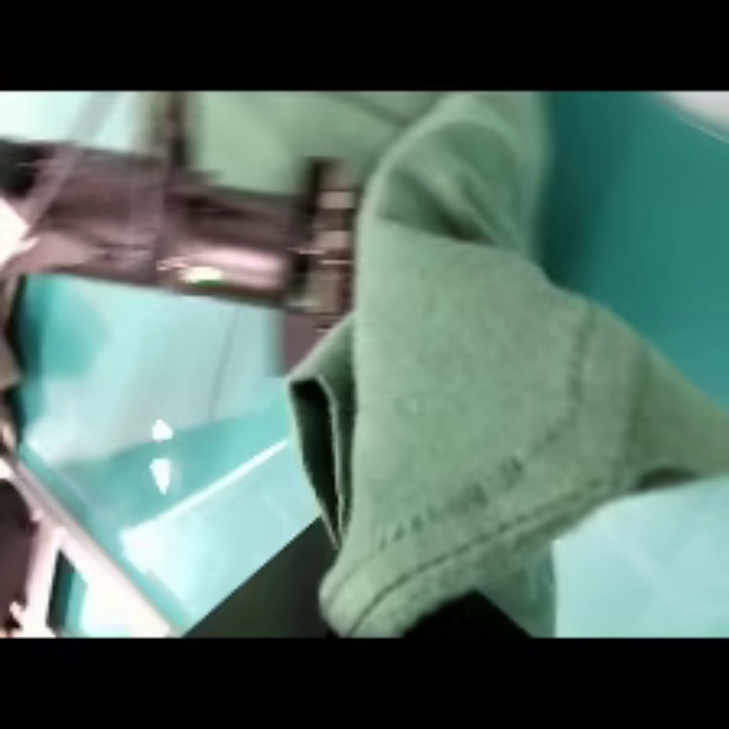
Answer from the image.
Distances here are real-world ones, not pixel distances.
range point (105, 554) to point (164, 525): 120 millimeters.
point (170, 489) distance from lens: 658 millimeters.
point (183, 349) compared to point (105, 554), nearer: Point (183, 349).
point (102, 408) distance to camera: 710 millimeters.
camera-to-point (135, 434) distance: 681 millimeters.
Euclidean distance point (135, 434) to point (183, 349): 118 millimeters.
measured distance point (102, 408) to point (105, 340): 69 millimeters.
